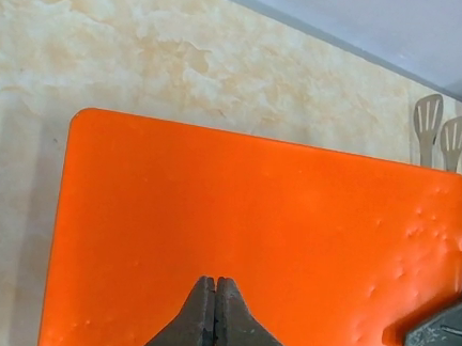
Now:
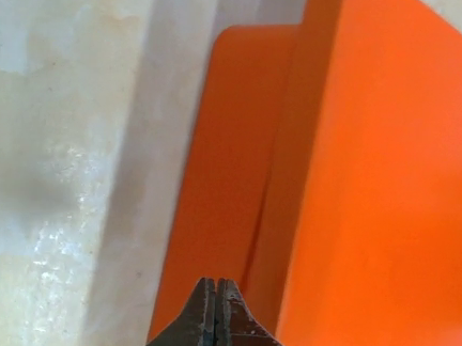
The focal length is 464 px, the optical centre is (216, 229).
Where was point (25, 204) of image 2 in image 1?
hidden
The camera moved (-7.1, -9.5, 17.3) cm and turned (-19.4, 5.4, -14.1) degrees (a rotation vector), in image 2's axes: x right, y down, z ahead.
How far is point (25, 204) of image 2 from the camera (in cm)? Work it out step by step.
Same point in image 1: hidden, so can't triangulate
Estimated depth ≈ 16.2 cm
